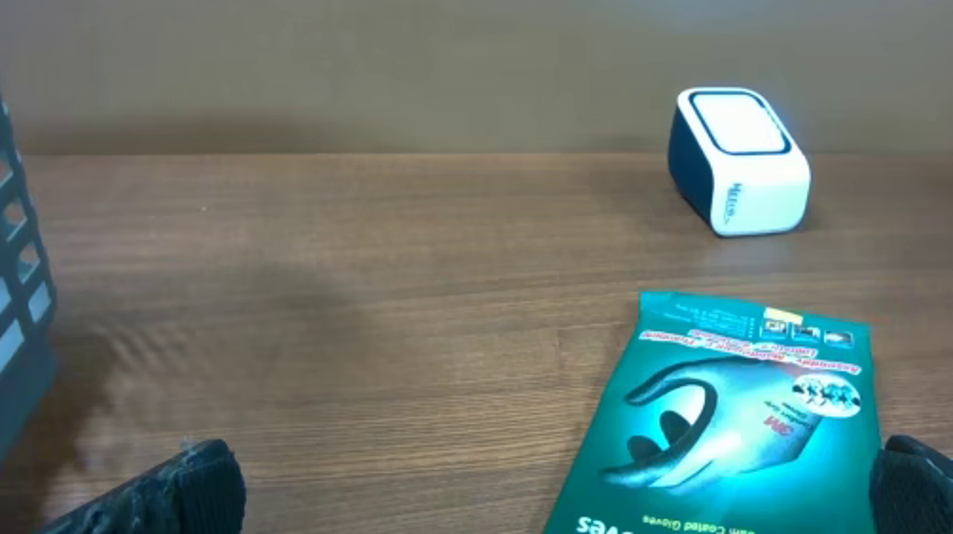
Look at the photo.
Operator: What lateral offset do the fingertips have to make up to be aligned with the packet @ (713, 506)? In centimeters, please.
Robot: Right by 6.4 centimeters.
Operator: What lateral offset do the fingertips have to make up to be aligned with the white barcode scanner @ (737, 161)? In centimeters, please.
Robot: Right by 13.6 centimeters.
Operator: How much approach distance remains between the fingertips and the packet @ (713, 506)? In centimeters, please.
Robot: 11.3 centimeters.
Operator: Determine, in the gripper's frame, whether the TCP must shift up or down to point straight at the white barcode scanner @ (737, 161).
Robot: Down.
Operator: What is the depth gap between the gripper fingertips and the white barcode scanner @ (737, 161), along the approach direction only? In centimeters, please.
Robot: 39.2 centimeters.
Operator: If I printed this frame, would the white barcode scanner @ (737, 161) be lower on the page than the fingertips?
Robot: No.
